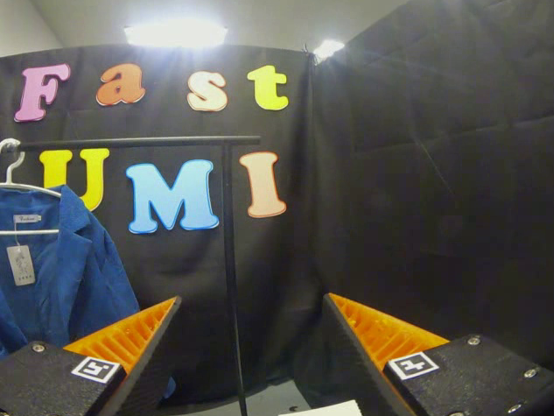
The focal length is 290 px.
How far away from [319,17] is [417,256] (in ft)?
8.686

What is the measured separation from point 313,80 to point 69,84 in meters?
1.221

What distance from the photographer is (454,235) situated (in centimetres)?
63.5

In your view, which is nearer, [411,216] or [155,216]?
[411,216]

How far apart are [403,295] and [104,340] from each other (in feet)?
2.852

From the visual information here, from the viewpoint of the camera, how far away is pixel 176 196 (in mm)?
1067

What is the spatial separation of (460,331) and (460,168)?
498 millimetres

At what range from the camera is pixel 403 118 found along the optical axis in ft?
2.615

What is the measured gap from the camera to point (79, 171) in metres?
0.951

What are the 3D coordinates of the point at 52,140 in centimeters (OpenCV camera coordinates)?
(-97.6, -30.0, 90.2)

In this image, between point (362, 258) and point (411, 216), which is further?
point (362, 258)

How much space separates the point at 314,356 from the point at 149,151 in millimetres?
1360

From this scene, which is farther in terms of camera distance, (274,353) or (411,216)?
(274,353)

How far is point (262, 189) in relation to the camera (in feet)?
3.861

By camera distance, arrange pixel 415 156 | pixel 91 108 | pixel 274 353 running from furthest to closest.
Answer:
pixel 274 353 > pixel 91 108 > pixel 415 156

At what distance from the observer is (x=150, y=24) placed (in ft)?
6.352

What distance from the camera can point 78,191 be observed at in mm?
947

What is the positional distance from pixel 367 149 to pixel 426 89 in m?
0.342

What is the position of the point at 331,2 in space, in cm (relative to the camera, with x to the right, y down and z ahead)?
(55.9, -208.0, 186.3)

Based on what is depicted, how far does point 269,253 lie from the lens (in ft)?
3.949

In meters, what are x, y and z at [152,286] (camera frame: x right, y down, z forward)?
(-0.486, 0.374, 1.010)

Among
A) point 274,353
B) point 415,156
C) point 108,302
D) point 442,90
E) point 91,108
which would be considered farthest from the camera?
point 274,353

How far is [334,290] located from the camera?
3.650ft
